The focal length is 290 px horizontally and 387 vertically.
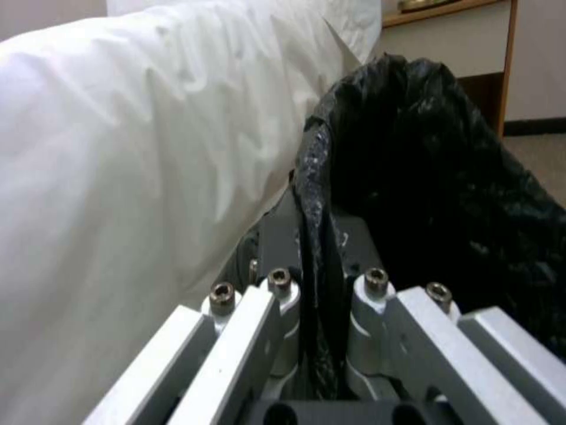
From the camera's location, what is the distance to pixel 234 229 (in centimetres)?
37.0

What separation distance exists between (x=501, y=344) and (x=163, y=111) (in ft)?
0.97

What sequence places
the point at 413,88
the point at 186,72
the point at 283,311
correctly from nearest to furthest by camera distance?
the point at 283,311
the point at 413,88
the point at 186,72

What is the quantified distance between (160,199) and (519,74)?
54.49 inches

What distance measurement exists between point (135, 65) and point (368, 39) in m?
0.62

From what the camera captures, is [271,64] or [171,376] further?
[271,64]

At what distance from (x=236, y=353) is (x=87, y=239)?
8.41 inches

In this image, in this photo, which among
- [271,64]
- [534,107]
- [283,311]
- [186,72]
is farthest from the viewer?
[534,107]

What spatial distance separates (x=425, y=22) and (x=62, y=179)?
101.2 cm

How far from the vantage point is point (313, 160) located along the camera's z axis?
0.407 ft

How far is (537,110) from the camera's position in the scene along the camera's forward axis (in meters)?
1.12

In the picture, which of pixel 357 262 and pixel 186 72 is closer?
pixel 357 262

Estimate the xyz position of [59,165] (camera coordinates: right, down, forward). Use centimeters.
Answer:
(-16.6, -2.5, 21.2)

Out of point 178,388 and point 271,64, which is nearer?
point 178,388

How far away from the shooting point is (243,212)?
1.238ft

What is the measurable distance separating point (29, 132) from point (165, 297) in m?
0.15

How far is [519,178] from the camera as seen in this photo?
0.19 metres

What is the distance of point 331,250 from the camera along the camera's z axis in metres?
0.10

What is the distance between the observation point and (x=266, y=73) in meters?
0.44

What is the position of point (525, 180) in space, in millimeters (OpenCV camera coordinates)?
(163, -15, 190)

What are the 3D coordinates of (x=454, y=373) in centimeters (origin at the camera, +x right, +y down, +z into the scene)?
(3.4, 2.4, 5.6)

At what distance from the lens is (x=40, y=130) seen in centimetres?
20.9

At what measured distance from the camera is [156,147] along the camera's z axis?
27.8cm
